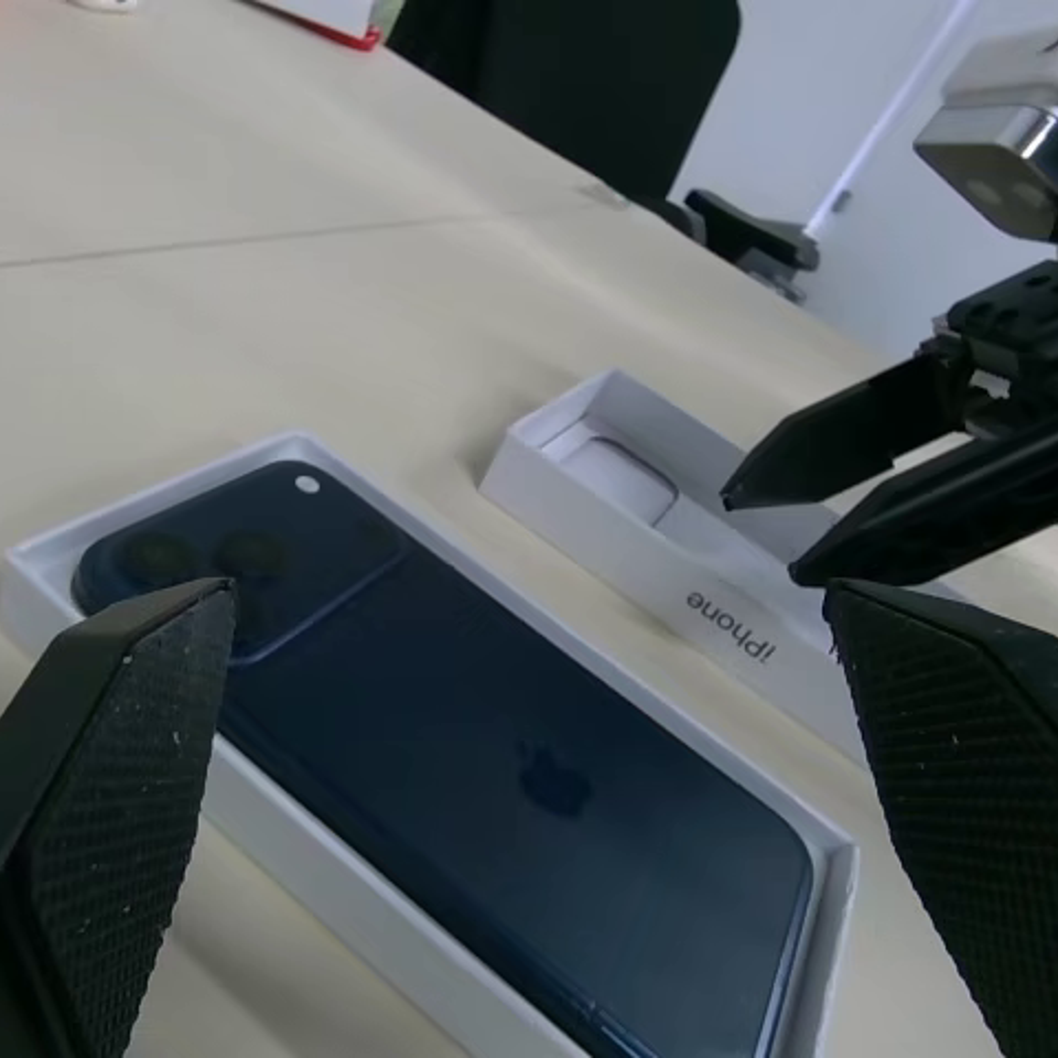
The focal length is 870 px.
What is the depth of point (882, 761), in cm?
9.1
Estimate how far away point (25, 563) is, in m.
0.162
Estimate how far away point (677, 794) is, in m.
0.189
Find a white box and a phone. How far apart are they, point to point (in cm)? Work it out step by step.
White box: pixel (362, 909), depth ~ 14.5 cm
Phone: pixel (618, 880), depth ~ 16.3 cm
Difference across the image ~ 4.6 cm
Depth difference = 16.3 - 14.5 = 1.8 cm
Straight-line distance = sqrt(difference across the image**2 + depth difference**2) = sqrt(4.6**2 + 1.8**2) = 4.9 cm
